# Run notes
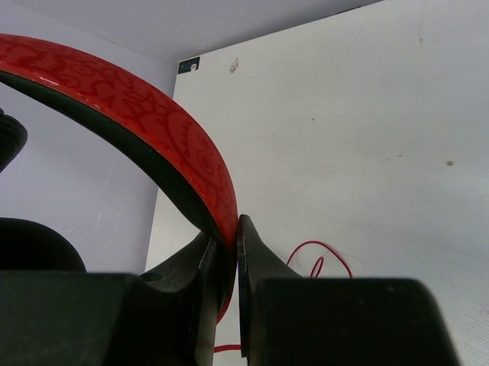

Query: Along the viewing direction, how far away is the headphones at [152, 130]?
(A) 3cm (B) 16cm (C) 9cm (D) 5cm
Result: C
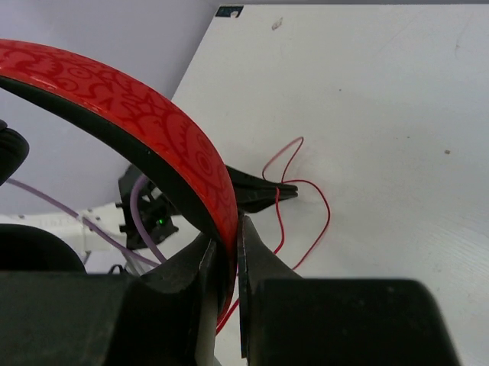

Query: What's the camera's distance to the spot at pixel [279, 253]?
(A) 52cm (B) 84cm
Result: A
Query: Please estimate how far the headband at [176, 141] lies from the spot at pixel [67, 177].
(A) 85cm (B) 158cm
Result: A
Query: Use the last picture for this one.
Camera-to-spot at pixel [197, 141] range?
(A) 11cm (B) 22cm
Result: A
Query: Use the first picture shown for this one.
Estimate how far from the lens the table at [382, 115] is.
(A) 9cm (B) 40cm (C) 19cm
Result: B
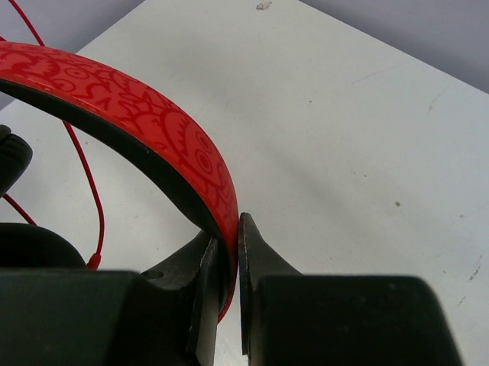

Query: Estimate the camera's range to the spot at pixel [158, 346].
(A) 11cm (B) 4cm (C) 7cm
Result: B
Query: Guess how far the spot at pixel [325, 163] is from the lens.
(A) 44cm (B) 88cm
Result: A
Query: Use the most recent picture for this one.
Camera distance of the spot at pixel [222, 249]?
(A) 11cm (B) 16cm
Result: A
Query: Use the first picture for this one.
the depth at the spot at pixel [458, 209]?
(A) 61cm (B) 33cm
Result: B
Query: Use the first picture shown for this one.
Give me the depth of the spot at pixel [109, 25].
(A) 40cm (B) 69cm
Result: B
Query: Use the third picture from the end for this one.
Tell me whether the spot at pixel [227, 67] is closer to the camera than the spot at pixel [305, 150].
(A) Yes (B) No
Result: B
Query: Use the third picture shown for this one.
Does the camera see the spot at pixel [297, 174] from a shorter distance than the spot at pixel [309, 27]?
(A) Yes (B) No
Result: A
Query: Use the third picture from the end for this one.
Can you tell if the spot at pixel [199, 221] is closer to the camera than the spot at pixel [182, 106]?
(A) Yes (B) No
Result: A
